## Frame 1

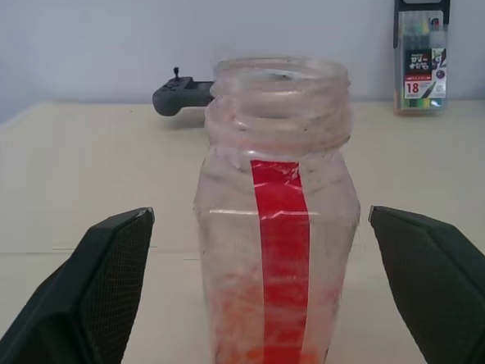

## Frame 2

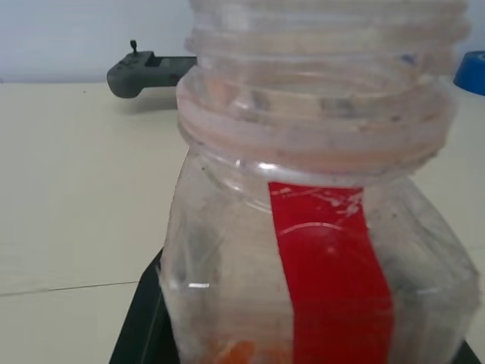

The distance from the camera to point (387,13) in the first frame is 52.7 cm.
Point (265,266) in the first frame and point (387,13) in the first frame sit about 57.4 cm from each other.
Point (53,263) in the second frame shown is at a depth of 20.1 cm.
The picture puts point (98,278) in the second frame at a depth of 19.2 cm.
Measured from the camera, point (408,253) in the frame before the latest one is 8.1 cm away.
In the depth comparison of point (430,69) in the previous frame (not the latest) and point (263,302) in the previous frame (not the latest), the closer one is point (263,302) in the previous frame (not the latest).
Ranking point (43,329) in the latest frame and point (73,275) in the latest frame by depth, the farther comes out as point (73,275) in the latest frame.
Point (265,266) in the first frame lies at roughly 9.3 cm from the camera.
